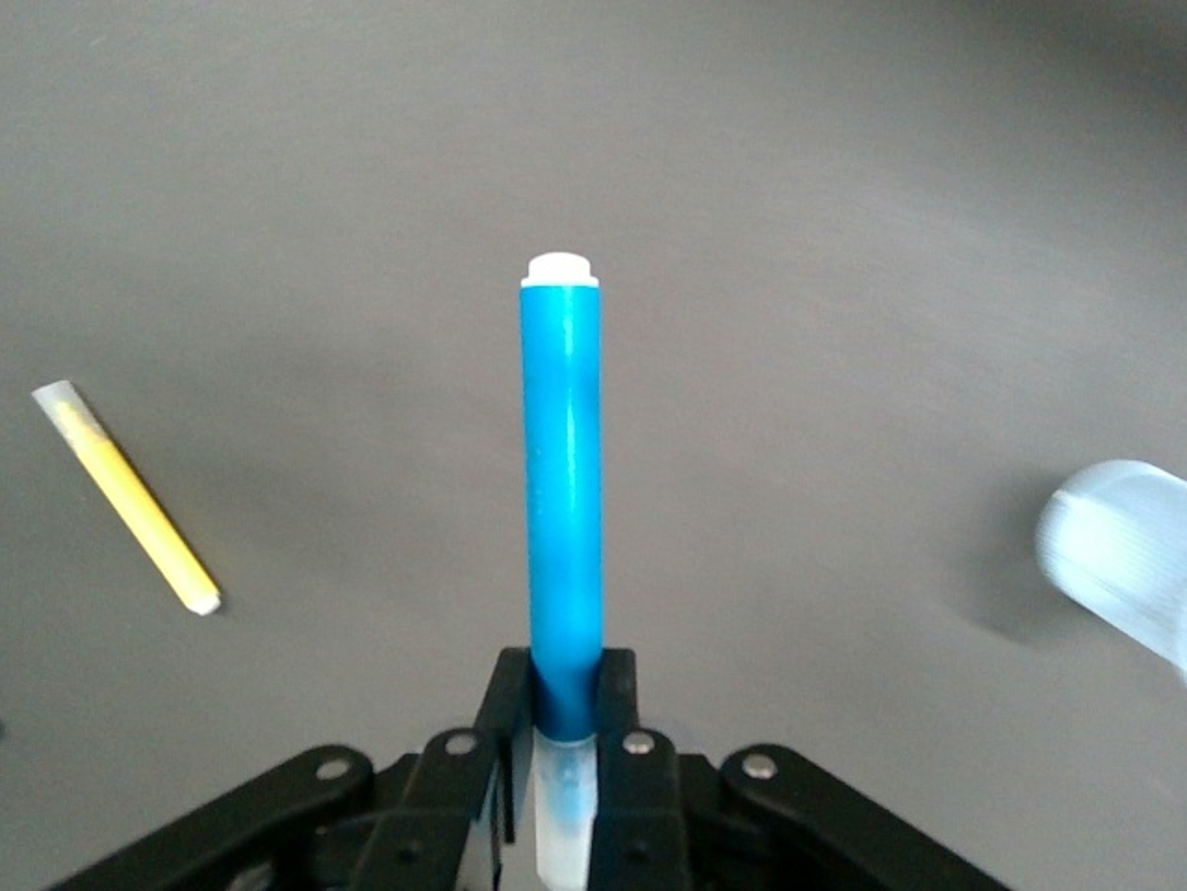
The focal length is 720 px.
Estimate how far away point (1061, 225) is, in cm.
34.9
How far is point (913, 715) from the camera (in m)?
0.41
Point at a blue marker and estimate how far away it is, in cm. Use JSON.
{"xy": [559, 297], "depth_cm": 12.8}
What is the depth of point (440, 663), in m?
0.39
